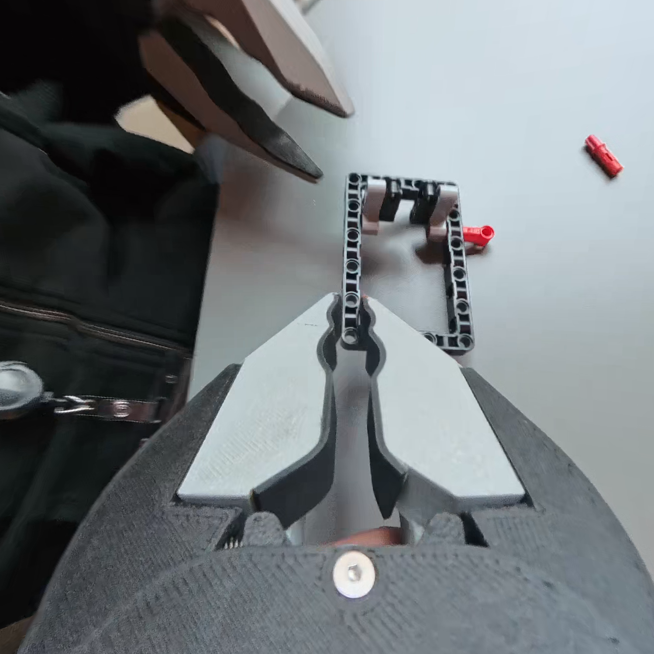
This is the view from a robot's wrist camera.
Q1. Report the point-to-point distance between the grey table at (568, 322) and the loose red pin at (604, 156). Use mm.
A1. 84 mm

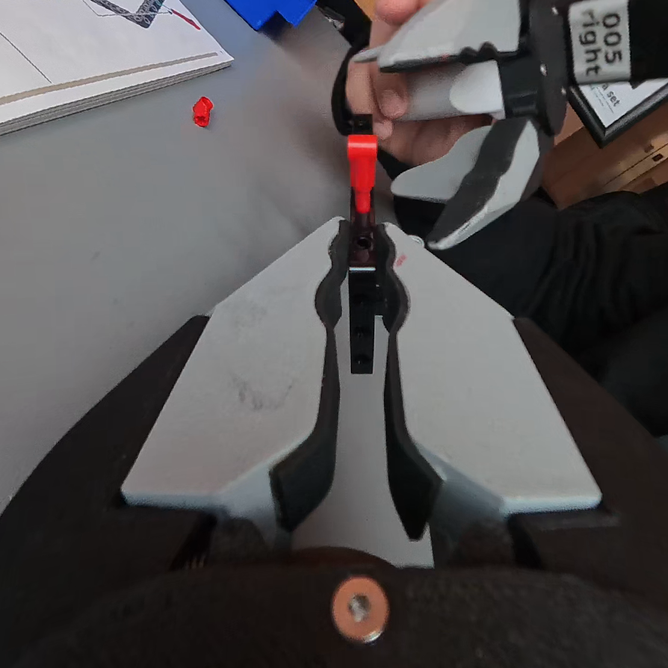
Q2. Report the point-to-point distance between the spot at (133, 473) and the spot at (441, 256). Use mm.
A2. 354 mm

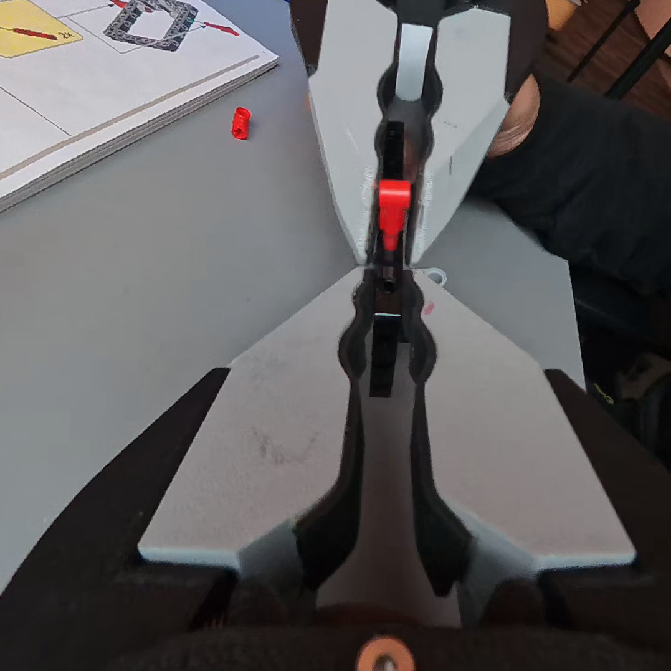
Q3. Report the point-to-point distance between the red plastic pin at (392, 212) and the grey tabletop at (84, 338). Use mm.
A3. 106 mm

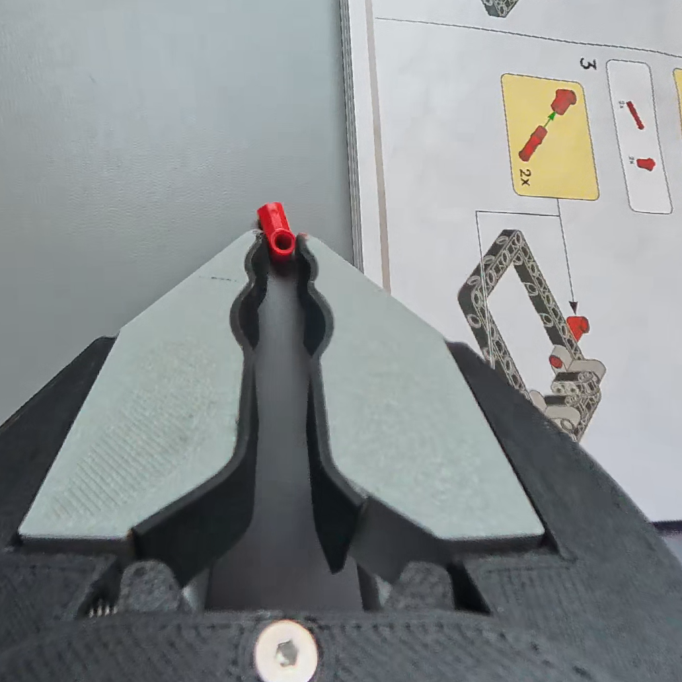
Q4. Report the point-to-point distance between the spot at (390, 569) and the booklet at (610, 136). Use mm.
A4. 169 mm

